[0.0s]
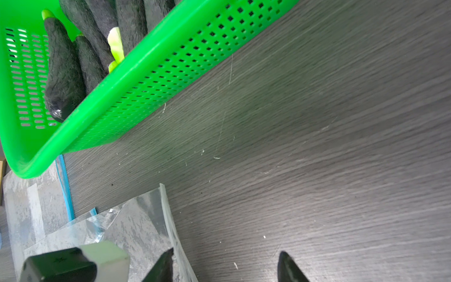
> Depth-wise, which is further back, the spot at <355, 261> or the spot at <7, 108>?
spot at <7, 108>
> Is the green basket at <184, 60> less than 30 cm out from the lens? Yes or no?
Yes
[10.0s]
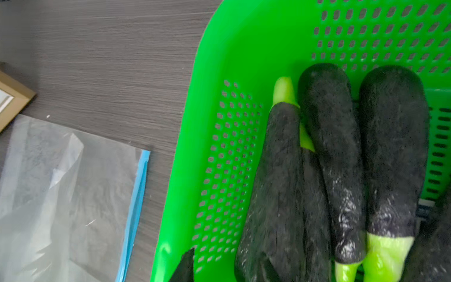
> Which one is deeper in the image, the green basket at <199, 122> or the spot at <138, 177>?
spot at <138, 177>
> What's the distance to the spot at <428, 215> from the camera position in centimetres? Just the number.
13.9
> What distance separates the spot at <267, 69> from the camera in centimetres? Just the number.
17.0
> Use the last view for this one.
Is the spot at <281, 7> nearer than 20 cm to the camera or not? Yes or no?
Yes
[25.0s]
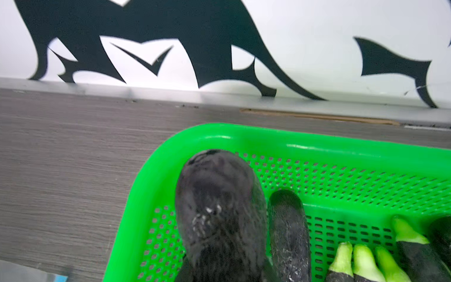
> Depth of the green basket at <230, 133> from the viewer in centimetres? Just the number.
16.0
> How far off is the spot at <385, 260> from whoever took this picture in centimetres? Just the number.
18.2
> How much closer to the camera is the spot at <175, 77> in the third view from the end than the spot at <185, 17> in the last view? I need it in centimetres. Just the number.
4.7
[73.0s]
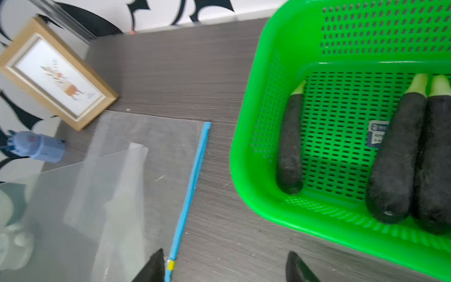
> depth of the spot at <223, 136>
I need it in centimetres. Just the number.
35.6
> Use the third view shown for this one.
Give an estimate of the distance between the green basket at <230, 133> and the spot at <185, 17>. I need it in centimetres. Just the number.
13.9
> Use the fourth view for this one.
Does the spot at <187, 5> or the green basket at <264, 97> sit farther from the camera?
spot at <187, 5>
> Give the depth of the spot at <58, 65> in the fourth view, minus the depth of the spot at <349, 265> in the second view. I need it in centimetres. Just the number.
30.2
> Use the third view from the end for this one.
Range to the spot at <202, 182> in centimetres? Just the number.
13.6
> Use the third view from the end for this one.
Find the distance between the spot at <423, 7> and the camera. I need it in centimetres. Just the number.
11.3
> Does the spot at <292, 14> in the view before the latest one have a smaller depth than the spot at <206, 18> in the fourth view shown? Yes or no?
Yes
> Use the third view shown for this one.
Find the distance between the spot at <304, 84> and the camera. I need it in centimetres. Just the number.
27.3
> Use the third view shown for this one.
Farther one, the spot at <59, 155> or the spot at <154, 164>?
spot at <59, 155>
